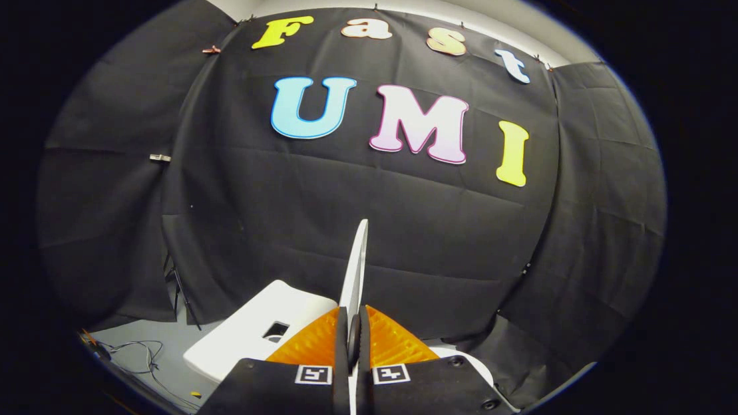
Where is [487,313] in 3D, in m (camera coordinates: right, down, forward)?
(0.607, 0.596, 0.854)

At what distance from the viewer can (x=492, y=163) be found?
75.0 centimetres

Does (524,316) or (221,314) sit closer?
(524,316)

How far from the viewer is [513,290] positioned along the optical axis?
87.0cm

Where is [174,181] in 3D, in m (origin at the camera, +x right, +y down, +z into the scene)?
(-0.934, -0.163, 0.738)

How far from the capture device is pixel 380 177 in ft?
2.444

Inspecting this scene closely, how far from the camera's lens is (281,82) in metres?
0.737

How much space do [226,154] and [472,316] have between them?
4.529 ft

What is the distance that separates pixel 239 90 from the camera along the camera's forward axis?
0.741m

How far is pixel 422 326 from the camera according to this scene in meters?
0.793

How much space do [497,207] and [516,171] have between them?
0.208 meters

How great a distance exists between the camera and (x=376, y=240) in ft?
2.459

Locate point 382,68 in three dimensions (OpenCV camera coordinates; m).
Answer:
(0.067, -0.664, 0.734)

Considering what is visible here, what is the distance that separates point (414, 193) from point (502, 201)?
0.380 metres

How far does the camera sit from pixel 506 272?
31.55 inches

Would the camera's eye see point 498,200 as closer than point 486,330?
Yes

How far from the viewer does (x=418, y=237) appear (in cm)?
75.2

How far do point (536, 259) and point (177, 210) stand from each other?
5.819 feet

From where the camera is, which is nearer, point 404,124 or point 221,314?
point 404,124

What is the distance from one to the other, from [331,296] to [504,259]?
74.3 cm

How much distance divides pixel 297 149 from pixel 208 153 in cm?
44.9
